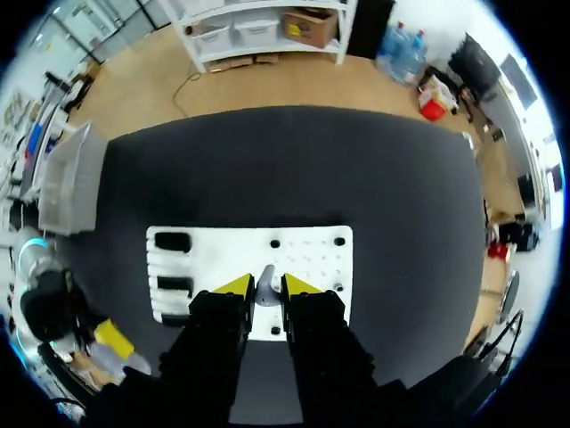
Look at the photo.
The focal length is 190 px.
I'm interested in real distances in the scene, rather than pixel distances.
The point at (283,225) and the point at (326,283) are 94 millimetres apart.
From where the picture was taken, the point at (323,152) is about 249 millimetres away.
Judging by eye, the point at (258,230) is 235 millimetres from the camera.
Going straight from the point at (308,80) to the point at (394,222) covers 1304 millimetres.
